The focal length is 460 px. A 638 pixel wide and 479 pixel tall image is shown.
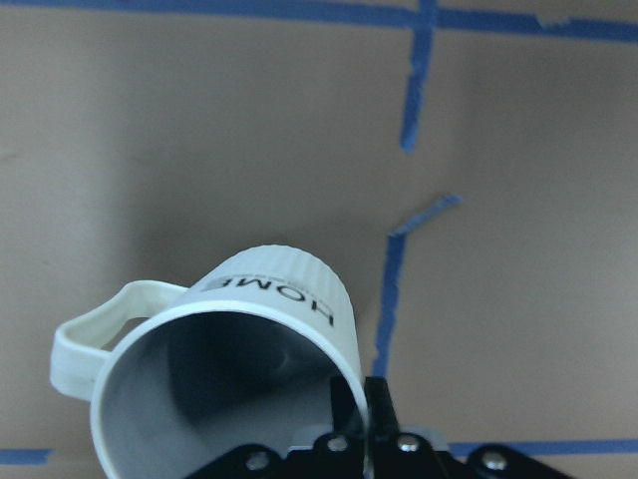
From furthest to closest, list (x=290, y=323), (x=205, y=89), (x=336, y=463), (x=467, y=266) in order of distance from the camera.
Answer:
(x=467, y=266) > (x=205, y=89) > (x=290, y=323) > (x=336, y=463)

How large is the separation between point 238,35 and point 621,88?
0.618ft

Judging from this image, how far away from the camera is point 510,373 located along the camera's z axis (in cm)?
26.1

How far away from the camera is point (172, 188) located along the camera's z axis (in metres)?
0.224

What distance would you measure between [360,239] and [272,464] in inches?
5.69

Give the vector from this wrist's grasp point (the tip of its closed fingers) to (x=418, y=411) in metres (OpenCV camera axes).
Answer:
(0.042, 0.039, 0.102)

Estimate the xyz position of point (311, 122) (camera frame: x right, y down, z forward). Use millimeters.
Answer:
(-5, -57, 221)

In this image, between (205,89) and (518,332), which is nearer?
(205,89)

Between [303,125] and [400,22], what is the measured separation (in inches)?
2.55

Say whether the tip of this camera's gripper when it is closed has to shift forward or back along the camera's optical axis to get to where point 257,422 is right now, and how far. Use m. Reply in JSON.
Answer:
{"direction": "forward", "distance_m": 0.040}

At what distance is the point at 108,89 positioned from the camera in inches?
8.33

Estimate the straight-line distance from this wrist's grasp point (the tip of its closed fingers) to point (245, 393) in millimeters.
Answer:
78

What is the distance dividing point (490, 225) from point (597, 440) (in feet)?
0.505

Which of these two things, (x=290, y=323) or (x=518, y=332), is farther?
(x=518, y=332)

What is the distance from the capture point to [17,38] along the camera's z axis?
20.4 cm

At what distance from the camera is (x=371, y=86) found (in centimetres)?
22.0

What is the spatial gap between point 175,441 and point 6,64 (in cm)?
18.0

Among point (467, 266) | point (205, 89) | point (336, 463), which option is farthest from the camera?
point (467, 266)

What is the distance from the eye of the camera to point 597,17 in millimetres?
220

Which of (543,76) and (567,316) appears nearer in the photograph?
(543,76)

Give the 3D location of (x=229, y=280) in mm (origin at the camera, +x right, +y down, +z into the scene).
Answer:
(-30, 13, 151)

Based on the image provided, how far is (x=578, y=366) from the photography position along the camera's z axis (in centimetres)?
26.3

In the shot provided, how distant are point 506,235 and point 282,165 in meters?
0.122

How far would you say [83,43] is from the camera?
0.207 meters

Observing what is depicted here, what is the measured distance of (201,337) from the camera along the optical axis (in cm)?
22.3

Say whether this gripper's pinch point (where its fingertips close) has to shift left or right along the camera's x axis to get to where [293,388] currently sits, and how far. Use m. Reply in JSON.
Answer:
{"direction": "left", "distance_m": 0.026}

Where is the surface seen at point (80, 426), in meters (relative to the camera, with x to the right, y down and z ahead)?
(-0.130, 0.100, 0.249)
